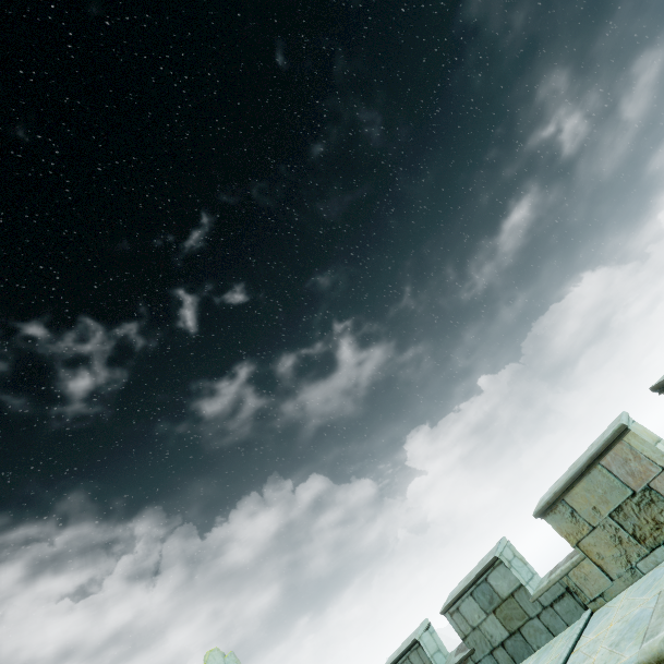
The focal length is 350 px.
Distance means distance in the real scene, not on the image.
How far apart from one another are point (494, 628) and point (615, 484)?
4.03 metres

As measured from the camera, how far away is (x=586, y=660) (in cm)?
437

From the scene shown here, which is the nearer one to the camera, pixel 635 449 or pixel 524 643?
pixel 635 449

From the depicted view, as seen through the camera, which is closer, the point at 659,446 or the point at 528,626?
the point at 659,446

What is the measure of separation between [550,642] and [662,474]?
3683 millimetres

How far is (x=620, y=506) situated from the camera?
213 inches

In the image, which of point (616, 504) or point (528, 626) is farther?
point (528, 626)

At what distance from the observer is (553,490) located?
6251 mm

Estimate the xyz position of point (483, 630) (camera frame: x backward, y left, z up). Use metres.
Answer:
(-7.13, -3.12, -6.15)

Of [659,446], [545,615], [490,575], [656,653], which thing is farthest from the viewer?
[490,575]

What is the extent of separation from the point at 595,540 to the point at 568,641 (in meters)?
1.53

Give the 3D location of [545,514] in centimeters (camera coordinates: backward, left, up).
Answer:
(-624, -384, -328)

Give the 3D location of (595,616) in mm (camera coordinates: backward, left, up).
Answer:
(-5467, -4166, -4498)

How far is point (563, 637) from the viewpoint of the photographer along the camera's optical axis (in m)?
5.74

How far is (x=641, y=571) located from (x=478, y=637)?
3757 millimetres

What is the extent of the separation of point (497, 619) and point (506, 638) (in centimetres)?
31

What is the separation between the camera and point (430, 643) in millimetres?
8448

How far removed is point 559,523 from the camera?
6.07 meters

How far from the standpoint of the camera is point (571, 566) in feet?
19.4

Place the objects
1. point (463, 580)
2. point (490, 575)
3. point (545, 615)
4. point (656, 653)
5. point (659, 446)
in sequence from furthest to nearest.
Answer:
point (463, 580) > point (490, 575) > point (545, 615) > point (659, 446) > point (656, 653)

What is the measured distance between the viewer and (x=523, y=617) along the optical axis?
652cm

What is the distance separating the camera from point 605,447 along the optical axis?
551 cm

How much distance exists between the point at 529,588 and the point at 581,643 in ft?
5.22
